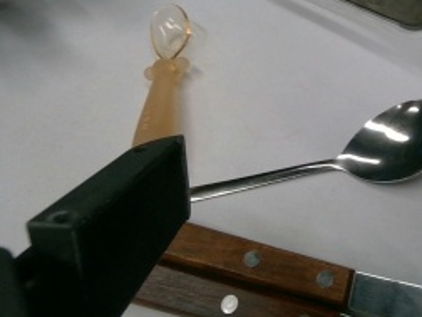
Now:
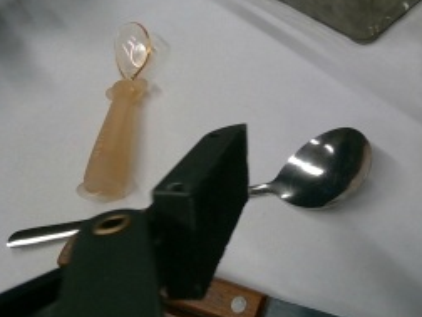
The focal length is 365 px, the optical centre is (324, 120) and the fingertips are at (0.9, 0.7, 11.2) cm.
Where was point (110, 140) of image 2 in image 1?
[156, 115]
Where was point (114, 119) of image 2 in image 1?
[158, 97]
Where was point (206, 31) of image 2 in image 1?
[245, 17]
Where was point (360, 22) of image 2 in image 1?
[412, 7]
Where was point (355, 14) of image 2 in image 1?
out of view
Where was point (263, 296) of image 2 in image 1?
[350, 270]
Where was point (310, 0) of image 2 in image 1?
out of view
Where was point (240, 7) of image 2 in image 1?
out of view
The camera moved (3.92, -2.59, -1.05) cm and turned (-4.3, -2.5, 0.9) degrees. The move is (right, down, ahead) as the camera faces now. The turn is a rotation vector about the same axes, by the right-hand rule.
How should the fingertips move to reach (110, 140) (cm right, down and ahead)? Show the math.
Match in image 1: (156, 115)
Lens distortion: small
Corrected for the turn = (156, 115) rotated by (4.3, 2.5, -0.9) degrees = (174, 90)
Shift in x = 174 - 110 = 64 px
Pixels from centre = 174 - 324 = -150 px
Depth = (focal length * move right - pixels from centre * move ahead) / shift = (365 * 3.92 - (-150) * (-1.05)) / 64 = (1430.8 - 157.5) / 64 = 1273.3 / 64 = 19.9 cm
Right of the camera = (x - centre x) * depth / focal length = (110 - 324) * 19.9 / 365 = -11.7 cm
Down from the camera = (y - centre y) * depth / focal length = (140 - 120) * 19.9 / 365 = 1.1 cm
From the fingertips = (right, down, depth) - fingertips = (-11.7, 1.1, 19.9) - (0.9, 0.7, 11.2) = (-12.6, 0.4, 8.7) cm
Would the fingertips close on that exact spot? no
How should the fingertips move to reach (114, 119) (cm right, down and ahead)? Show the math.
Match in image 1: (158, 97)
Lens distortion: small
Corrected for the turn = (158, 97) rotated by (4.3, 2.5, -0.9) degrees = (175, 72)
Shift in x = 175 - 114 = 61 px
Pixels from centre = 175 - 324 = -149 px
Depth = (focal length * move right - pixels from centre * move ahead) / shift = (365 * 3.92 - (-149) * (-1.05)) / 61 = (1430.8 - 156.45) / 61 = 1274.35 / 61 = 20.9 cm
Right of the camera = (x - centre x) * depth / focal length = (114 - 324) * 20.9 / 365 = -12.0 cm
Down from the camera = (y - centre y) * depth / focal length = (119 - 120) * 20.9 / 365 = -0.1 cm
From the fingertips = (right, down, depth) - fingertips = (-12.0, -0.1, 20.9) - (0.9, 0.7, 11.2) = (-12.9, -0.8, 9.7) cm
Would the fingertips close on that exact spot? no
